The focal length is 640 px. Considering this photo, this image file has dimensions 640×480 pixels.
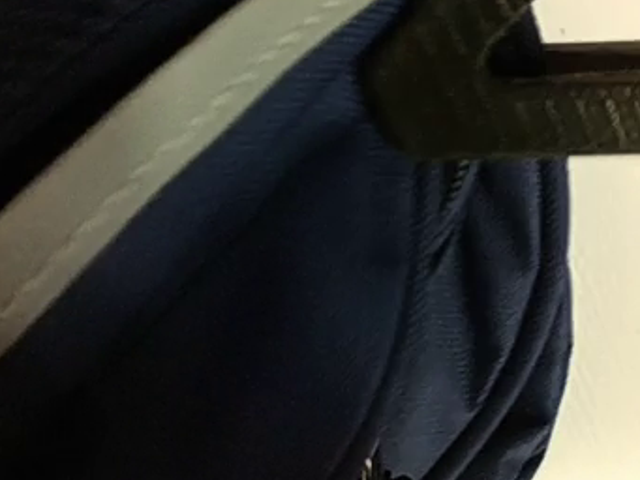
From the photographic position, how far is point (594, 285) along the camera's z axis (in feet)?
0.694

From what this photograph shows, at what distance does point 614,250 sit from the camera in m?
0.212

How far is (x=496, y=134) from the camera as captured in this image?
0.084 metres

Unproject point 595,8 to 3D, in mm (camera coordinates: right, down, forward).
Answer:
(93, -78, 192)

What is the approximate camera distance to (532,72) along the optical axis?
8.1cm

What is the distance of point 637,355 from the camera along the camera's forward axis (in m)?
0.225

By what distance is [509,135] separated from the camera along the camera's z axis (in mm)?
83

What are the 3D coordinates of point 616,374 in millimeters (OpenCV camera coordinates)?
(112, 53, 223)

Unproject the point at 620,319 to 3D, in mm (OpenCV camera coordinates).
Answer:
(111, 32, 219)

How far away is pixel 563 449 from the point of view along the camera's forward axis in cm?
22.2

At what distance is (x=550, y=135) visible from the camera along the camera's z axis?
8.1 centimetres

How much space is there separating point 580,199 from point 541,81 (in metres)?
0.138

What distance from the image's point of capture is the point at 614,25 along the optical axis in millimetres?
196
